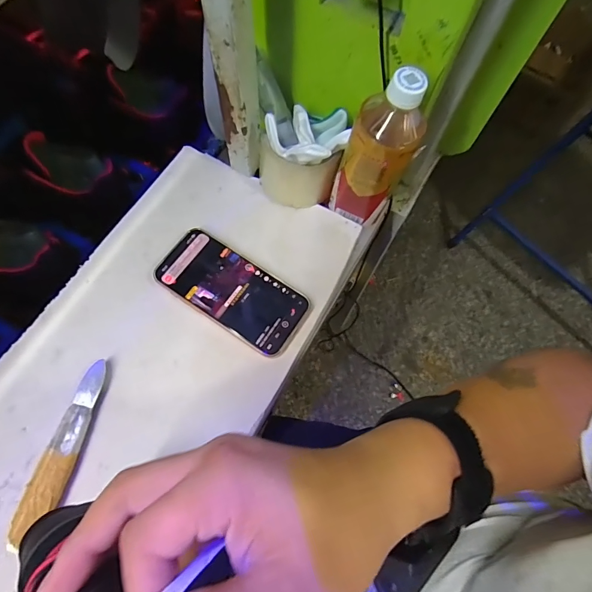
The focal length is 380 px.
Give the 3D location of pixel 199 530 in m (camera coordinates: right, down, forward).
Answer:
(-0.037, 0.090, 0.146)

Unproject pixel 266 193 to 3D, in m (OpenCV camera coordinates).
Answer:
(-0.037, -0.128, 0.471)

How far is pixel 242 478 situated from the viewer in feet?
0.49

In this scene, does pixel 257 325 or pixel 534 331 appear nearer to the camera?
pixel 257 325

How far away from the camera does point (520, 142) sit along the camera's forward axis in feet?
5.22

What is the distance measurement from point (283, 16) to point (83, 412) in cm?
43.5

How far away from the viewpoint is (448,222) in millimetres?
1519

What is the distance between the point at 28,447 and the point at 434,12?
527 mm

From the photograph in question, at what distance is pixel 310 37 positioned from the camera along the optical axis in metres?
0.38

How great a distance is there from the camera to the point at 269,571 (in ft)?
0.45

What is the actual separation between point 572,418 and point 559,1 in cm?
38.9

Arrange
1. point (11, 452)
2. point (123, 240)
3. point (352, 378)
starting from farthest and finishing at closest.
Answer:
point (352, 378) → point (123, 240) → point (11, 452)

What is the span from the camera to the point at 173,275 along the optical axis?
0.42 m

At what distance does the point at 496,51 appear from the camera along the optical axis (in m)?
0.42

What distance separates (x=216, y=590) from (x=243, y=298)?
0.30 metres

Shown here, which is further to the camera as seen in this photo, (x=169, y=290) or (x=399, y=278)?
(x=399, y=278)

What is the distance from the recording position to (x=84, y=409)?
36.5cm

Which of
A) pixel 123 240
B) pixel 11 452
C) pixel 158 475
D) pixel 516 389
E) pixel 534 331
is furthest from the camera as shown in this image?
pixel 534 331

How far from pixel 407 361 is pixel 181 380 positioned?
3.273 ft

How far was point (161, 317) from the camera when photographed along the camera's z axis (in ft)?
1.33

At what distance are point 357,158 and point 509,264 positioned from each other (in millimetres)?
1383

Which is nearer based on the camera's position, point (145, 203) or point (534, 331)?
point (145, 203)

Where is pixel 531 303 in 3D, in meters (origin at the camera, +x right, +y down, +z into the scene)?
(0.896, 0.029, 1.450)
